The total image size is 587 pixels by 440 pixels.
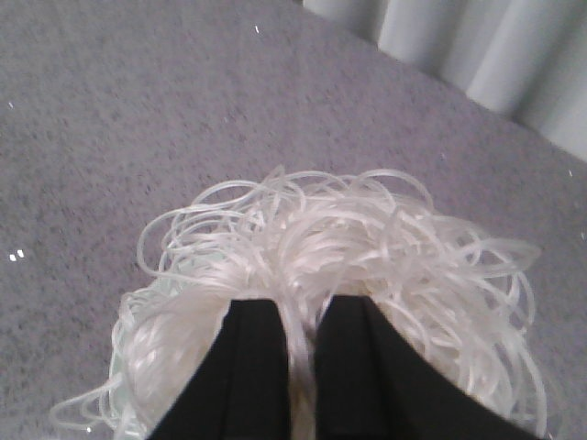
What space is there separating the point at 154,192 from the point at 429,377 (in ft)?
1.268

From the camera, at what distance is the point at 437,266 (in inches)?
6.22

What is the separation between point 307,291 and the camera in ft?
0.473

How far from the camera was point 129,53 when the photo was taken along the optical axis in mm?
546

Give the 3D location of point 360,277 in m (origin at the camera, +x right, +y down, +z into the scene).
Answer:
(0.023, 0.023, 0.150)

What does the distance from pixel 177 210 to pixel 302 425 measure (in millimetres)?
330

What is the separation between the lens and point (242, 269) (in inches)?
6.32

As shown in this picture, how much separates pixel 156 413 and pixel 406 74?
0.507m

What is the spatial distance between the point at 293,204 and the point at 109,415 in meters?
0.240

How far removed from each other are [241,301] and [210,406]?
3.8 cm

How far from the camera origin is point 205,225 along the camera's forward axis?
0.410m

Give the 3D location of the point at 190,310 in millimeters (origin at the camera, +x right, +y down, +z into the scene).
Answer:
(-35, 36, 160)

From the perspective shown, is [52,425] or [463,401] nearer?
[463,401]

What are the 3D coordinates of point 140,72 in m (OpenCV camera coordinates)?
(-0.174, -0.159, 0.528)

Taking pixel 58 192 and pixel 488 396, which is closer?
pixel 488 396

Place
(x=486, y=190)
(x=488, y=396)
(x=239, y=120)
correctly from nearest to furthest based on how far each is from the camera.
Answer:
(x=488, y=396) < (x=486, y=190) < (x=239, y=120)

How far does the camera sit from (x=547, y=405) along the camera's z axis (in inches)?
13.54

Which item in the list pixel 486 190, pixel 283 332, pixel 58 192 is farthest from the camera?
pixel 486 190

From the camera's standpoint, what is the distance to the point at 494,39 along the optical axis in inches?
19.33

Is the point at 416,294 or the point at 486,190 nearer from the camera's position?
the point at 416,294

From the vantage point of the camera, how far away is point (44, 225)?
405mm

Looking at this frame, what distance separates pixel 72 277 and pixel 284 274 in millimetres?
292

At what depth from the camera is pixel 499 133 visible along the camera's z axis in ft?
1.671
